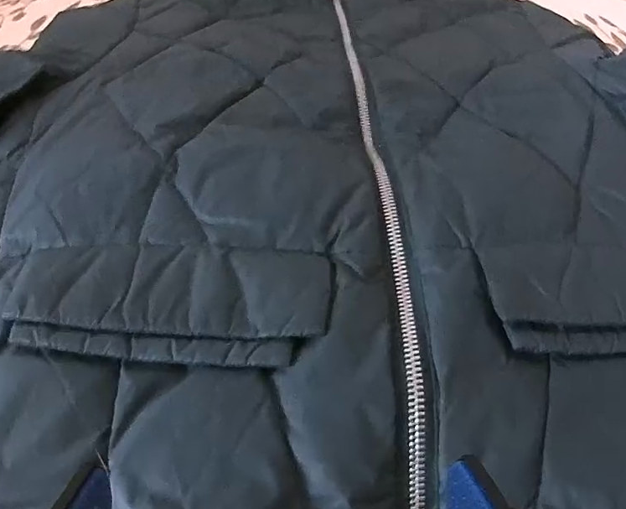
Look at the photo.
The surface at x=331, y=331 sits 20.2 cm from the camera.
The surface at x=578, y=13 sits 51.9 cm from the camera.
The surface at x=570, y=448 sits 16.7 cm from the camera.
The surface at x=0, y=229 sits 24.4 cm from the camera.
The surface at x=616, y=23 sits 52.2 cm from the camera.
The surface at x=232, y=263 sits 22.2 cm from the camera.
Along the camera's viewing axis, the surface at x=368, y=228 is 23.8 cm out.
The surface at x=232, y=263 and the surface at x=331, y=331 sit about 5.4 cm from each other.
